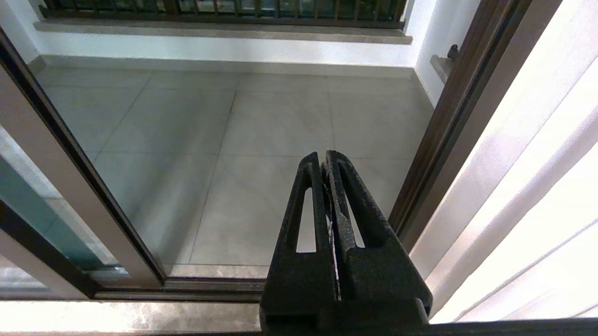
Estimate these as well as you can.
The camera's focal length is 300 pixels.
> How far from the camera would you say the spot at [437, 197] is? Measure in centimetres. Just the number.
58.7
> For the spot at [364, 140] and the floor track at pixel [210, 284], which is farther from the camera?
spot at [364, 140]
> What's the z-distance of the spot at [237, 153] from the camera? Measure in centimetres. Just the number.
153.0
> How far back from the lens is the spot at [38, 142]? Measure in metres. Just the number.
0.590
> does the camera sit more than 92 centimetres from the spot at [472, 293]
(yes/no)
No.
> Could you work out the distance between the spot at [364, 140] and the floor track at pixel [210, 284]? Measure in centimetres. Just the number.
101.9
